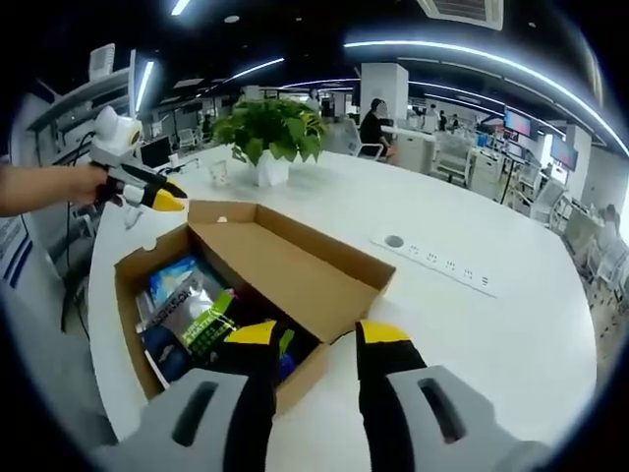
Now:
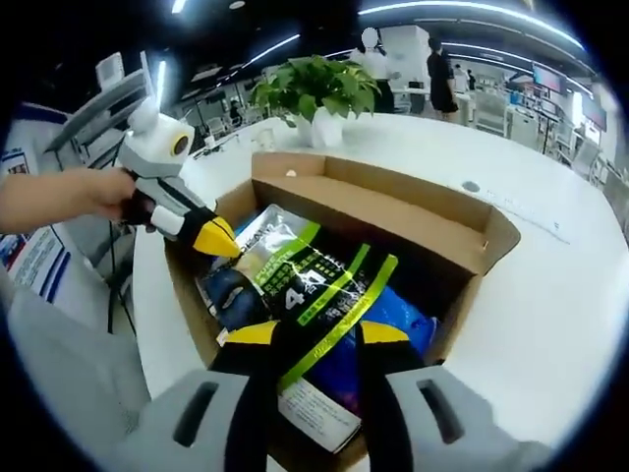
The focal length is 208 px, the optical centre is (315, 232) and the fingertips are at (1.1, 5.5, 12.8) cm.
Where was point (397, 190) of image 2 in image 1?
[309, 245]
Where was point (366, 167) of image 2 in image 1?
[288, 220]
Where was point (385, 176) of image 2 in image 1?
[302, 231]
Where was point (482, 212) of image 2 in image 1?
[382, 274]
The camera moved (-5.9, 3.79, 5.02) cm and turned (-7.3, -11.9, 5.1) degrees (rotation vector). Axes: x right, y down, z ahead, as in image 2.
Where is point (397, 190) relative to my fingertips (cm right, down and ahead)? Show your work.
In image 1: (309, 245)
Lens distortion: too large to triangulate
Depth by eye ≈ 28.4 cm
Right of the camera ≈ 12.1 cm
Down from the camera ≈ -6.3 cm
From the fingertips = (right, down, depth) - fingertips = (12.1, -6.3, 28.4) - (1.1, 5.5, 12.8) = (11.0, -11.8, 15.6) cm
Between the fingers? no
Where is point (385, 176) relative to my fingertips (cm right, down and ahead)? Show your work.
In image 1: (302, 231)
Lens distortion: too large to triangulate
Depth by eye ≈ 29.2 cm
Right of the camera ≈ 10.6 cm
Down from the camera ≈ -8.5 cm
From the fingertips = (right, down, depth) - fingertips = (10.6, -8.5, 29.2) - (1.1, 5.5, 12.8) = (9.5, -14.0, 16.4) cm
Between the fingers? no
